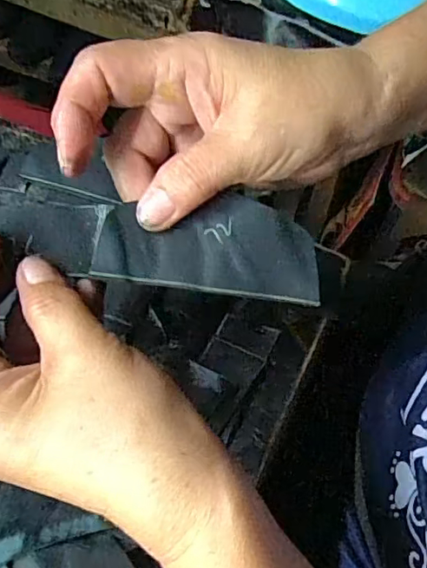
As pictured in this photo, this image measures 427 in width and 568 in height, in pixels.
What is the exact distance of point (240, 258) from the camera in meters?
0.22

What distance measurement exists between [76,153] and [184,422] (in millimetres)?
107

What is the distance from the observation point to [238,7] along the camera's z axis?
1.861 feet

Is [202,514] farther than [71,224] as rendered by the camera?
No

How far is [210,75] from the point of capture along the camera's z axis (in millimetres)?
210

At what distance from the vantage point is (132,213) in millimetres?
223

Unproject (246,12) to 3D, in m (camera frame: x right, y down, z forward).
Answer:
(0.035, -0.276, 0.566)

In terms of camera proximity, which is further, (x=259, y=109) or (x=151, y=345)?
(x=151, y=345)

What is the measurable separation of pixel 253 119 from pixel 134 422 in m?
0.12

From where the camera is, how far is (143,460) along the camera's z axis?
16.3 cm

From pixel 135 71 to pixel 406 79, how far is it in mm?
115

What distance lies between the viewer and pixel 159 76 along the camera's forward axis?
0.691 ft

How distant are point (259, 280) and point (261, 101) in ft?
0.23

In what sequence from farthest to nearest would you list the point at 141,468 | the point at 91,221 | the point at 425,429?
the point at 425,429 > the point at 91,221 > the point at 141,468

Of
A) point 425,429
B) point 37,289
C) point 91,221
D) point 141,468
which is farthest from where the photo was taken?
point 425,429

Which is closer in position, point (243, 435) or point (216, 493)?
point (216, 493)

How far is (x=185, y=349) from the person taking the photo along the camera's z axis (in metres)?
0.28

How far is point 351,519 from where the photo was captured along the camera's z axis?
318mm

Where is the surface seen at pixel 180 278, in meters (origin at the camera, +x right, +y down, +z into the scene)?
(-0.013, -0.002, 0.219)

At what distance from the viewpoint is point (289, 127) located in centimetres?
21.0

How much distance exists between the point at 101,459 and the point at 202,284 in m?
0.08

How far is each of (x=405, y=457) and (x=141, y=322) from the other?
0.16 meters

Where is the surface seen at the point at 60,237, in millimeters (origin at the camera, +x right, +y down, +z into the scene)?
(-64, -19, 227)
